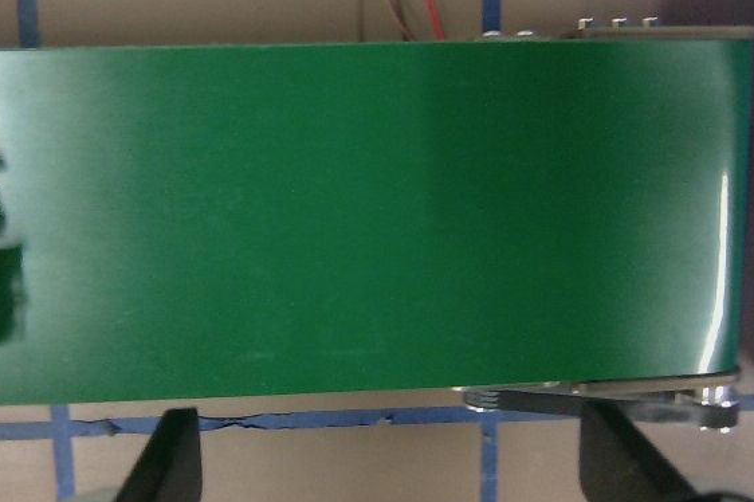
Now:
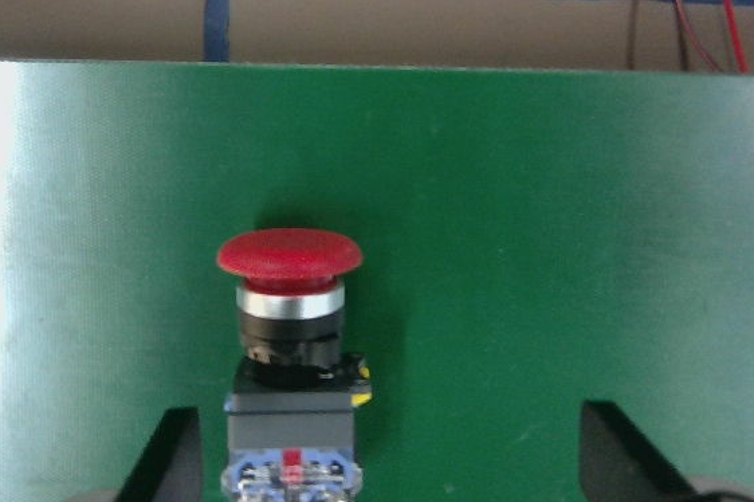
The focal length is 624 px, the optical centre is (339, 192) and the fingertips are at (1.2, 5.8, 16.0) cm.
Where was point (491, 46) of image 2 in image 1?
[244, 27]
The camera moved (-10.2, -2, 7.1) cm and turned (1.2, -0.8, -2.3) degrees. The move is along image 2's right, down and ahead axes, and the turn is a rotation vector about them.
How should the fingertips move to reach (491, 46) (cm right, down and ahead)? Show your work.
Match in image 1: (244, 27)
Lens distortion: small
Without the rotation = (244, 27) rotated by (-1.2, 0.8, 2.3) degrees = (260, 38)
Shift in x = 260 − 491 = -231 px
Pixels from centre = 260 − 339 = -79 px
Depth = (focal length × move right − pixels from centre × move ahead) ÷ shift = (624 × (-10.2) − (-79) × 7.1) ÷ (-231) = (-6364.8 − (-560.9)) ÷ (-231) = -5803.9 ÷ (-231) = 25.1 cm
Right of the camera = (x − centre x) × depth ÷ focal length = (491 − 339) × 25.1 ÷ 624 = 6.1 cm
Down from the camera = (y − centre y) × depth ÷ focal length = (46 − 192) × 25.1 ÷ 624 = -5.9 cm
Offset = (right, down, depth) − fingertips = (6.1, -5.9, 25.1) − (1.2, 5.8, 16.0) = (4.9, -11.7, 9.1) cm
Between the fingers? no
